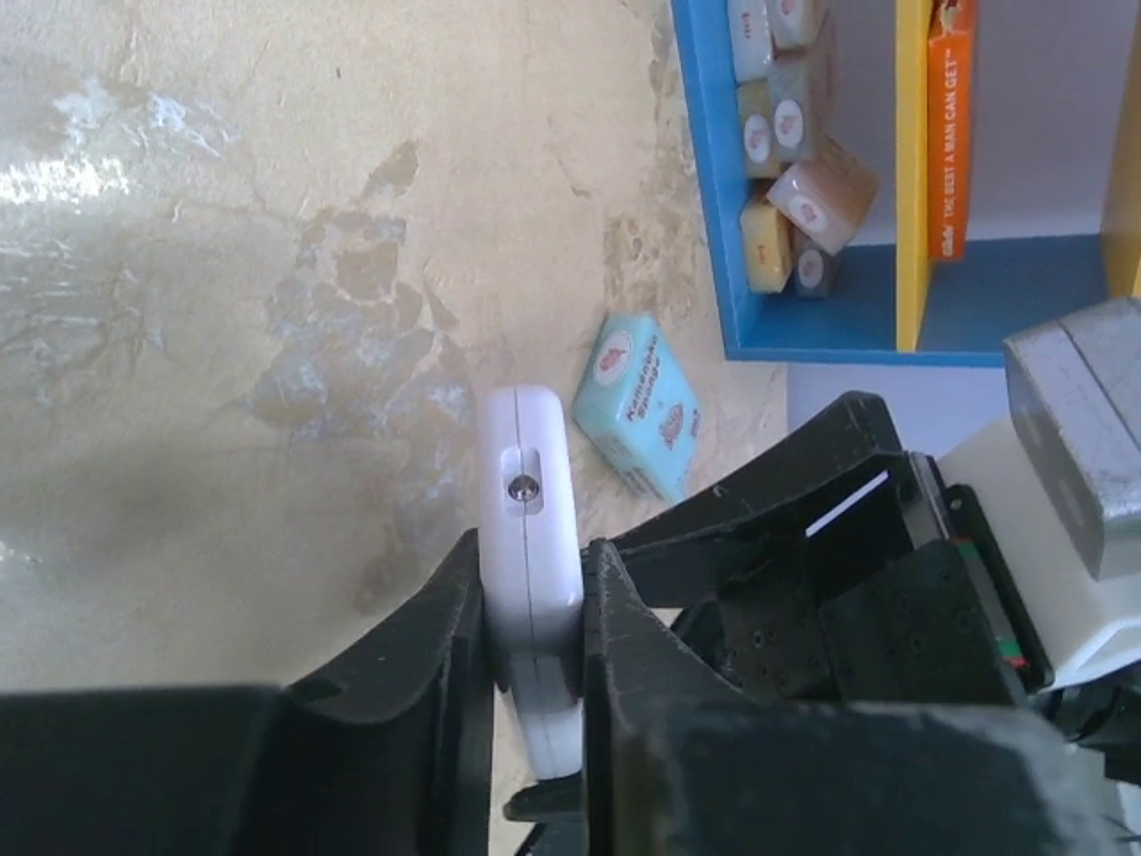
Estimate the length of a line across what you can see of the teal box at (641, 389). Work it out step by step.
Physical span ≈ 9.6 cm
Opposite edges: (624, 480), (655, 321)
Apparent span = sqrt((655 - 624)^2 + (480 - 321)^2) = 162 px
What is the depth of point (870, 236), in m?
0.656
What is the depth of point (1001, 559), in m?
0.164
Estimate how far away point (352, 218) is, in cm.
23.4
